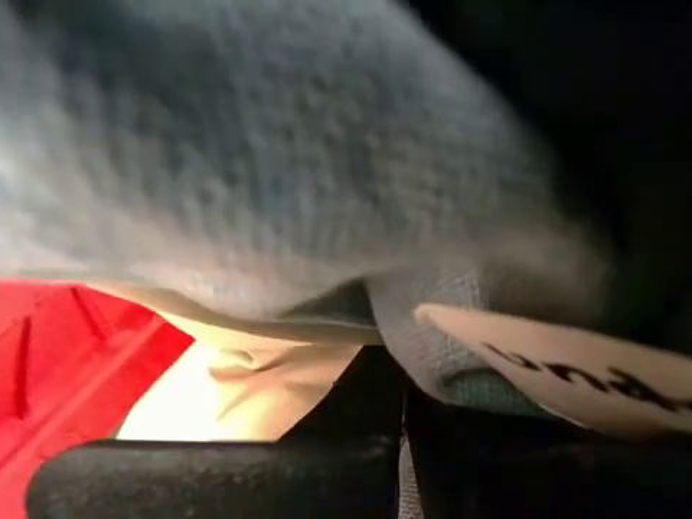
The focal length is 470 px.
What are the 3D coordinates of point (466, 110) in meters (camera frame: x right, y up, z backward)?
(0.014, 0.018, -0.055)

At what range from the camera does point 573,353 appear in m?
0.058

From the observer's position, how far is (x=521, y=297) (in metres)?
0.063

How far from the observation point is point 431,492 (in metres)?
0.077

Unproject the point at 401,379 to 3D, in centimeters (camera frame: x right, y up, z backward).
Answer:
(1.0, -2.1, -8.2)

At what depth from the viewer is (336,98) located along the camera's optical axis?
0.056 metres

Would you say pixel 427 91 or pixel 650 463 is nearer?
pixel 650 463

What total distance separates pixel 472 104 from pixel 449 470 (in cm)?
5.0

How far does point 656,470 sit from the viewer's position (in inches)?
1.33

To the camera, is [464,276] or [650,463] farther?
[464,276]

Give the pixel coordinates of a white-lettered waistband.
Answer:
(600, 382)

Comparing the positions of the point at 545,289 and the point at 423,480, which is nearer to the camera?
the point at 545,289

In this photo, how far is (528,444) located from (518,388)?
12 mm

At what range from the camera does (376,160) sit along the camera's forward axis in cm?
5.8

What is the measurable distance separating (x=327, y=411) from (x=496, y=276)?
3.0 centimetres

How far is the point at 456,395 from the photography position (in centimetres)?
6.9

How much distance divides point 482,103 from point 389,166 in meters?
0.013

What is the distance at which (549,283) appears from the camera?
0.061m
